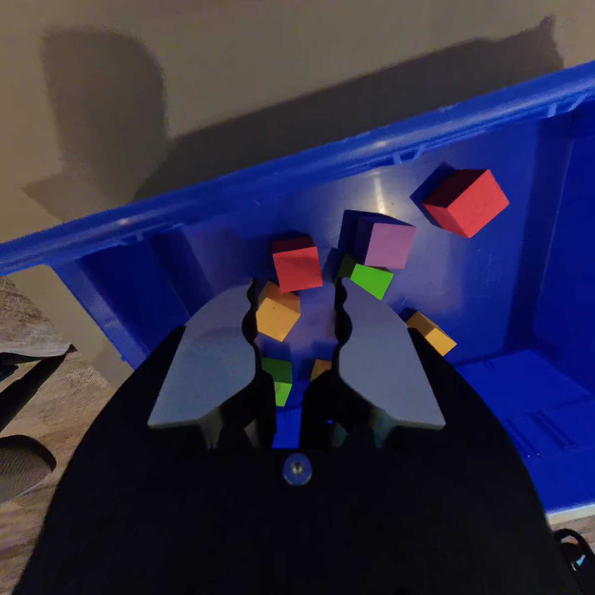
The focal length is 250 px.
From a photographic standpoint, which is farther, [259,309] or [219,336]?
[259,309]

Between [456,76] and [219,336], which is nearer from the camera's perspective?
[219,336]

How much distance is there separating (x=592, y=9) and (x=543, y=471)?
252 mm

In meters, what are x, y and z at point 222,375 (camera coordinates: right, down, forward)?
(-0.022, 0.023, 0.074)

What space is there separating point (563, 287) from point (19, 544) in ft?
9.936

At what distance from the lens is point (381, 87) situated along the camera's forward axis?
0.130 metres

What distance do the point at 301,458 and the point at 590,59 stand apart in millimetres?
234

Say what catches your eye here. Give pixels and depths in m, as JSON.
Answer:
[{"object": "larger red cube", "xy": [465, 203], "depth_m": 0.134}, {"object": "purple cube", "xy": [388, 241], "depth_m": 0.140}, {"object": "orange cube", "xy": [277, 314], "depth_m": 0.157}, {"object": "green cube", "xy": [370, 280], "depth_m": 0.151}, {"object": "beige tabletop", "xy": [193, 80], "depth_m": 0.123}]

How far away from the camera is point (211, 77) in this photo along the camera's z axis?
0.405ft

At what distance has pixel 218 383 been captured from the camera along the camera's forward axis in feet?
0.235

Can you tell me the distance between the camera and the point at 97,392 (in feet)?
3.794

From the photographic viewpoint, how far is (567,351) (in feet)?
0.618

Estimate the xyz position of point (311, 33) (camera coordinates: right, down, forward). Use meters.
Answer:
(0.007, -0.125, 0.119)

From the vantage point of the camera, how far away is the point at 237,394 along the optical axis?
68 mm

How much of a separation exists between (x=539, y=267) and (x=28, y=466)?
527 mm

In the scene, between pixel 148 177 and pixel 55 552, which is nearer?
pixel 55 552

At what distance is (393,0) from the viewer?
0.115m

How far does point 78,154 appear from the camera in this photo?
13.3 centimetres
